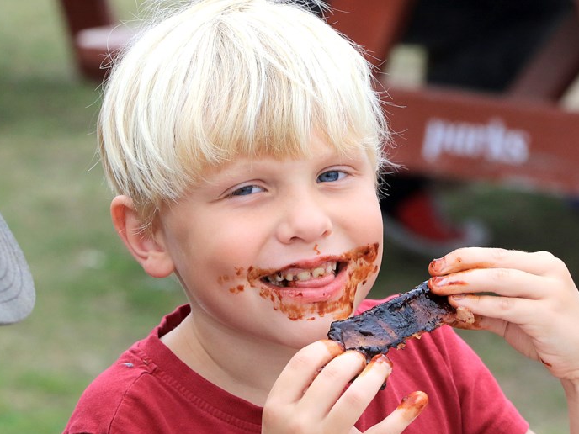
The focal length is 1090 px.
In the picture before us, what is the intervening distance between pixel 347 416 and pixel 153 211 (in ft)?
1.56

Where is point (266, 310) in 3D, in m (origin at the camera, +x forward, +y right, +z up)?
(1.58, -0.03, -0.14)

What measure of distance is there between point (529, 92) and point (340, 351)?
3.62m

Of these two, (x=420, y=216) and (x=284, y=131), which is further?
(x=420, y=216)

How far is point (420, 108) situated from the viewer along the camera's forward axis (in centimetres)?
442

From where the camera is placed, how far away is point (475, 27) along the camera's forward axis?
561cm

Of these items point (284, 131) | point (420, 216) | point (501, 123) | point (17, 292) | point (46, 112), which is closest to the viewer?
point (284, 131)

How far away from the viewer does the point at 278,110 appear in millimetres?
1562

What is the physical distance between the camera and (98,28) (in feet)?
25.0

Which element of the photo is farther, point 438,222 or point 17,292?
point 438,222

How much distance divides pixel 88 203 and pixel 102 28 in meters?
1.73

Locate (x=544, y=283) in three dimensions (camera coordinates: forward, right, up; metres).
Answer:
(1.55, 0.37, -0.09)

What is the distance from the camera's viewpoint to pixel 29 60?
30.7ft

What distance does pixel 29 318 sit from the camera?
461 cm

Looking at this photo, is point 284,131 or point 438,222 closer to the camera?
point 284,131

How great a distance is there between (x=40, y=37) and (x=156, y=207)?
8.81 metres

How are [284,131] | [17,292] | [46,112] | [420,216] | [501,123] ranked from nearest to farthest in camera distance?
[284,131], [17,292], [501,123], [420,216], [46,112]

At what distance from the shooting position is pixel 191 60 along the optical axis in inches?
63.7

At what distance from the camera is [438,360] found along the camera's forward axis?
183 cm

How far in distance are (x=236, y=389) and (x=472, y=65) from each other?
4.18 metres

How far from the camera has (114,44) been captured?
545 centimetres

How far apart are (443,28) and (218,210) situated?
422 cm

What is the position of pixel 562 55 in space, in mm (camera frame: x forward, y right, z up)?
(5061, 1278, 758)
